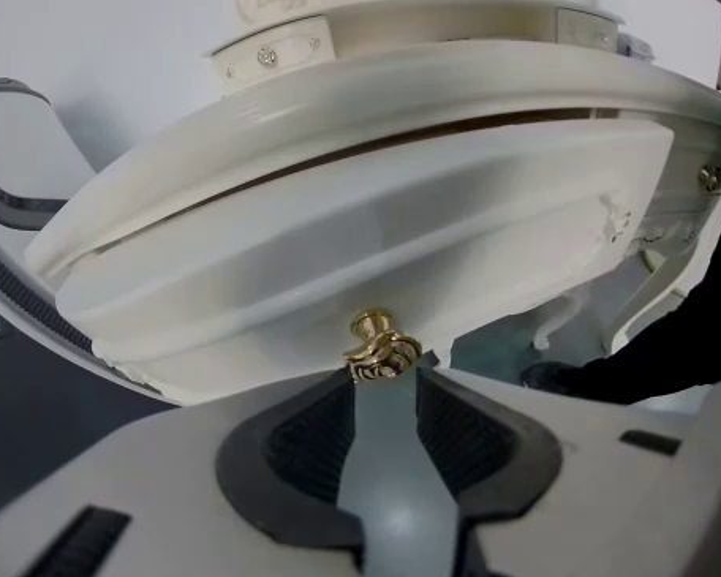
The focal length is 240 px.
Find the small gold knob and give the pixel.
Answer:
(381, 350)

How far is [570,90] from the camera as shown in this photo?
6.4 cm

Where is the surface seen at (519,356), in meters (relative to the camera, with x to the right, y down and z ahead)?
(0.477, 0.223, 0.638)

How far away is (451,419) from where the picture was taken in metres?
0.09

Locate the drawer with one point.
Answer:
[400, 245]

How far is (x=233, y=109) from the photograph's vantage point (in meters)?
0.07

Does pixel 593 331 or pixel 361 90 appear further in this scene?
pixel 593 331

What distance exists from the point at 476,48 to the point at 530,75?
0.03 m

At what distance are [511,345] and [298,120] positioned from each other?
0.80 m

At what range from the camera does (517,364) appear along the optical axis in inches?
24.94

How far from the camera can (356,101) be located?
0.226 ft

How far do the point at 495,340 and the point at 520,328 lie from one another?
0.10 metres

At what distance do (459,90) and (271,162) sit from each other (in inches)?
3.23

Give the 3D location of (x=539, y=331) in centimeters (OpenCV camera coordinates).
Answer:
(52.0, 14.2, 59.4)

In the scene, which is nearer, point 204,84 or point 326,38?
point 326,38

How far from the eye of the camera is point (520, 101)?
7.1 centimetres

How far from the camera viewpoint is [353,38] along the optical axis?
23.9cm

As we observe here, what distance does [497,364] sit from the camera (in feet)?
2.12

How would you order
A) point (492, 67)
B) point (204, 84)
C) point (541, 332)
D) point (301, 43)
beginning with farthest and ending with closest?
point (541, 332) → point (204, 84) → point (301, 43) → point (492, 67)
